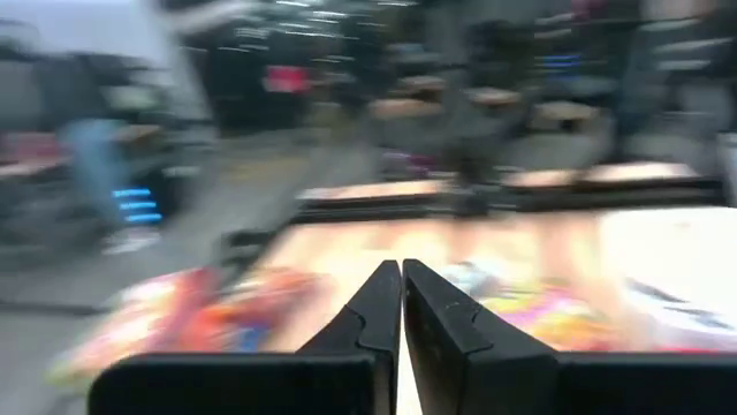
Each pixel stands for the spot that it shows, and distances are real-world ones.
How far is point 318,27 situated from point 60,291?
3413 mm

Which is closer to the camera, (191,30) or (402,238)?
(402,238)

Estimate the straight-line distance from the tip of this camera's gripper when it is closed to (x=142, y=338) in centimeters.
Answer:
34.2

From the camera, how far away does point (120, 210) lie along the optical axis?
3.266m

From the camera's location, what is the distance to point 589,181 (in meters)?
0.613

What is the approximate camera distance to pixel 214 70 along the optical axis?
442.4 centimetres

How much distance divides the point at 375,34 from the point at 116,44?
268.0cm

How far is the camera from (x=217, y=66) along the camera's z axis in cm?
440.5

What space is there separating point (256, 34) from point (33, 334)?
3.480 m

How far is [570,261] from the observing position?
510mm

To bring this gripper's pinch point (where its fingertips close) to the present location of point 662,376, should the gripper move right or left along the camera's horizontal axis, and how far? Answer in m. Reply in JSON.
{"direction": "right", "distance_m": 0.018}

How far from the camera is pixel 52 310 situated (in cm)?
246.4

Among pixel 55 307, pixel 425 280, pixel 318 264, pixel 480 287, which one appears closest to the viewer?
pixel 425 280

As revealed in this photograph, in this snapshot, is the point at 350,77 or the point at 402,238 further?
the point at 350,77

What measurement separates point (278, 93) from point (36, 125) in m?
2.284

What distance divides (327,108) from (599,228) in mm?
4158

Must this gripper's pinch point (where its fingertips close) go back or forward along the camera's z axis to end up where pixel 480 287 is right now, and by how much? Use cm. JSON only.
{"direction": "forward", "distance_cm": 33.8}

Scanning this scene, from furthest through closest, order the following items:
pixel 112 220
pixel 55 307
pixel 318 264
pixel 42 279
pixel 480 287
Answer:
pixel 112 220 > pixel 42 279 > pixel 55 307 > pixel 318 264 > pixel 480 287

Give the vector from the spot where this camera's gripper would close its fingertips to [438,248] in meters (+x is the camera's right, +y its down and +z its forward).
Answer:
(0.100, 0.042, 0.500)

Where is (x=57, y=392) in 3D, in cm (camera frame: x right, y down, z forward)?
(-29.4, 17.0, 34.5)

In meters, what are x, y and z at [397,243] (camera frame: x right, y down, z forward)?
(0.047, 0.057, 0.647)

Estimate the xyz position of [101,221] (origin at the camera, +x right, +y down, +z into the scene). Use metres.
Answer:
(-2.423, 0.097, 3.326)

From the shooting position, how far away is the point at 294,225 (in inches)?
30.60

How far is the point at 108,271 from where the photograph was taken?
284.5 cm

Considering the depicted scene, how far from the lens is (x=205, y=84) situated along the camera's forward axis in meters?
4.489

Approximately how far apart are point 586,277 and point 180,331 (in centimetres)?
47.9
